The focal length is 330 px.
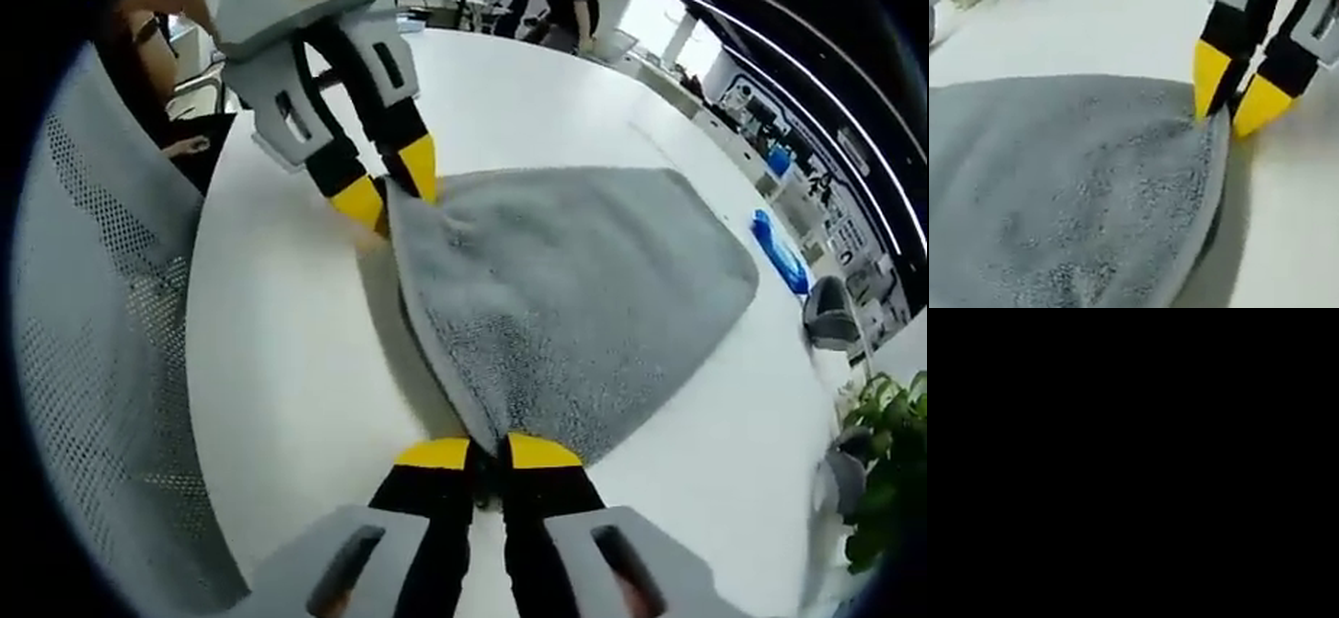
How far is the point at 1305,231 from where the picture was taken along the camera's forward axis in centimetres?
12.9

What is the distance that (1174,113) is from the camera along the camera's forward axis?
18.3cm

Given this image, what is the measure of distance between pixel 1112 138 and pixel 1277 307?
0.118m

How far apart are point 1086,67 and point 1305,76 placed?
182 mm

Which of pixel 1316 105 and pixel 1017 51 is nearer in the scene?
pixel 1316 105

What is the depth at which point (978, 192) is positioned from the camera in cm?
17.6

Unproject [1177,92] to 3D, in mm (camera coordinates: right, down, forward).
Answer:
(26, -37, 194)

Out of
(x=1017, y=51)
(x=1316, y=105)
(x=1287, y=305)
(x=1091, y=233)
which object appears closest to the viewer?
(x=1287, y=305)

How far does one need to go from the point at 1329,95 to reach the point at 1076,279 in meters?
0.183

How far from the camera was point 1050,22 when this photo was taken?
1.205ft

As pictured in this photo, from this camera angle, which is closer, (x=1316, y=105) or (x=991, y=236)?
(x=991, y=236)

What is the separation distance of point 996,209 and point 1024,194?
0.018 metres

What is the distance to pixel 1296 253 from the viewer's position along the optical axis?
12.4 centimetres

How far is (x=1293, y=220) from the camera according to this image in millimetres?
134

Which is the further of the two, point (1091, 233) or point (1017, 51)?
point (1017, 51)

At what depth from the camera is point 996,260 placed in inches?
5.56

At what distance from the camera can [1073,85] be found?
217 millimetres

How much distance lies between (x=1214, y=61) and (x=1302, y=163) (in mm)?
69

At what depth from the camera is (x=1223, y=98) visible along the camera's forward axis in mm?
167

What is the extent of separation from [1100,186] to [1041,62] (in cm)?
18.6

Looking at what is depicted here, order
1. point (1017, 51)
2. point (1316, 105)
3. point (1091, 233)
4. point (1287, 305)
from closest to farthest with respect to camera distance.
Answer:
point (1287, 305), point (1091, 233), point (1316, 105), point (1017, 51)

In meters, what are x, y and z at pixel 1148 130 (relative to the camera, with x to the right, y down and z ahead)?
(0.007, -0.012, 0.175)

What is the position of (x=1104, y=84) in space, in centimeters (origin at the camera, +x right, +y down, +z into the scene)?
(-1.9, -4.5, 21.0)
